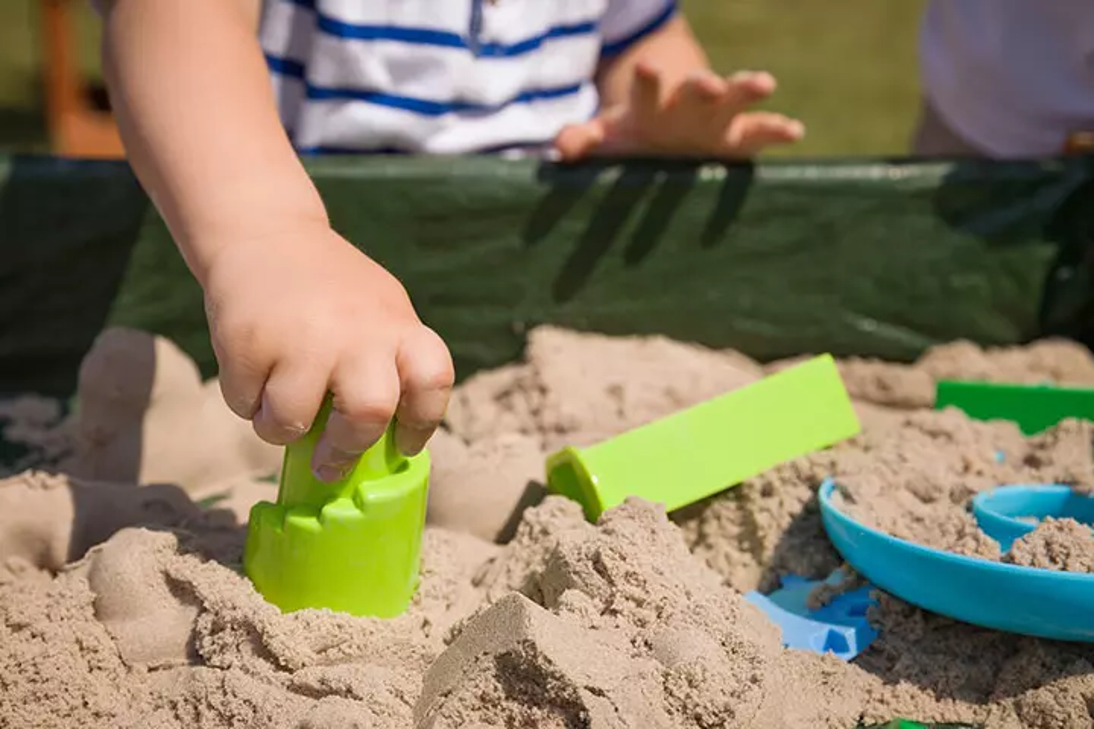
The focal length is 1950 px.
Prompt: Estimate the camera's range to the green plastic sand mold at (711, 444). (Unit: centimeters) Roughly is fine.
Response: 62cm.

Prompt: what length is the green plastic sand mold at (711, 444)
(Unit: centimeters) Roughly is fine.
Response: 10cm.

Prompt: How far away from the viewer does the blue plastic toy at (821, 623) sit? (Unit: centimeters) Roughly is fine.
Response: 57cm.

